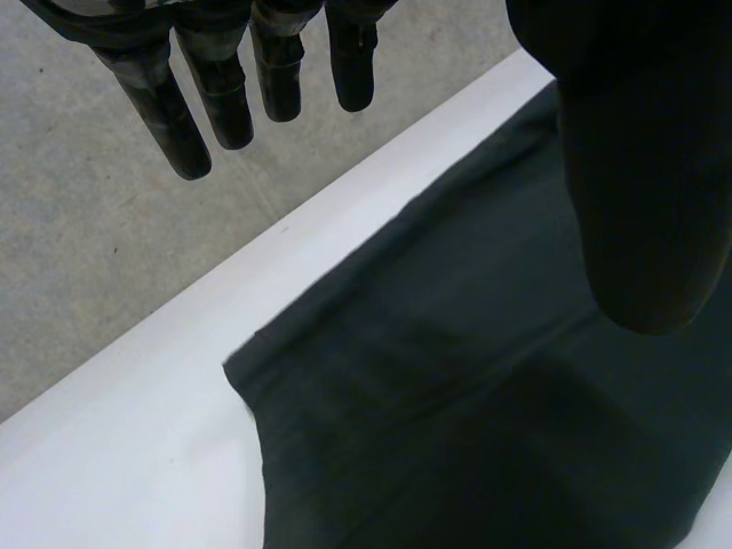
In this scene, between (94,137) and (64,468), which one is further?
(94,137)

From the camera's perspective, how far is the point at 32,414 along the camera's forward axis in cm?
55.2

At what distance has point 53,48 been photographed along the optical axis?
0.534 m

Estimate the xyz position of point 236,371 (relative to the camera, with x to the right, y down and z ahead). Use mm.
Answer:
(-116, 83, 399)

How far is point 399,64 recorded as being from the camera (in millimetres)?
757

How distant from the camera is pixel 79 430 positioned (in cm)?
45.4

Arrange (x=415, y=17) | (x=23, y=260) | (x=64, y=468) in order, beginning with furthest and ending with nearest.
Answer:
(x=415, y=17), (x=23, y=260), (x=64, y=468)

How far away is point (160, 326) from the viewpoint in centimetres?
58.3

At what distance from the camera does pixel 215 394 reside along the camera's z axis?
39.0 centimetres

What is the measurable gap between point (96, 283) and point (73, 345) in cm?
9.2

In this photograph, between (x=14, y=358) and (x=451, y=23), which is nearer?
(x=14, y=358)

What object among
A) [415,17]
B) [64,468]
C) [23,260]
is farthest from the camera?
[415,17]

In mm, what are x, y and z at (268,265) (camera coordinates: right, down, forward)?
(-126, -16, 574)

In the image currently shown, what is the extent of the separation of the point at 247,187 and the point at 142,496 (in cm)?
46.2

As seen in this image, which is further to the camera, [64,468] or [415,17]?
[415,17]

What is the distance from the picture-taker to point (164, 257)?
2.096 feet

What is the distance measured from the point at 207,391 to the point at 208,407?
0.079ft

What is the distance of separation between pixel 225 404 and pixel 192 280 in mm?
339

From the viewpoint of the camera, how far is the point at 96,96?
564 mm

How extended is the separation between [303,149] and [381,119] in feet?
0.495

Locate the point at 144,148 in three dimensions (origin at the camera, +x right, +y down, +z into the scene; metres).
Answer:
(-0.299, -0.176, 0.601)

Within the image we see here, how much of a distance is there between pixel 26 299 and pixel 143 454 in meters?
0.347

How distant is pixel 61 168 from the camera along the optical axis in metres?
0.561
